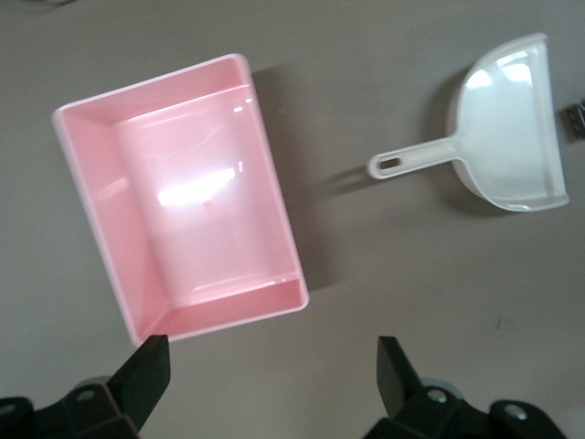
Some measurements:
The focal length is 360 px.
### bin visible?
yep

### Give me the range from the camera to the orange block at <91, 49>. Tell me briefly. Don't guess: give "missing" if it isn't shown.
missing

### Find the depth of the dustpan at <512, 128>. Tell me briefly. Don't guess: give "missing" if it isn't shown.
About 0.508 m from the camera.

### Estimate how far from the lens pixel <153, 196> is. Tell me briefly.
Roughly 0.539 m.

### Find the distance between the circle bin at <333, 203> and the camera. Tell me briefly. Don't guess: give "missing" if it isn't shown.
missing

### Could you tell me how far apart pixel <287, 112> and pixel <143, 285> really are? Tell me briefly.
About 0.326 m.

